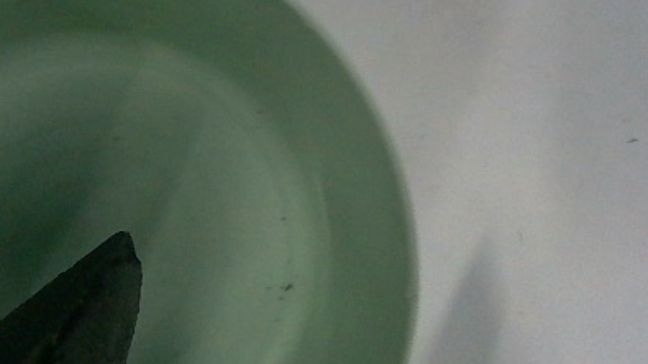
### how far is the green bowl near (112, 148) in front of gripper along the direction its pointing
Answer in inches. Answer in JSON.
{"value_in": 1.4}

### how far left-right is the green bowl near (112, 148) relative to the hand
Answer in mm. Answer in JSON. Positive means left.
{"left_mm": 59}

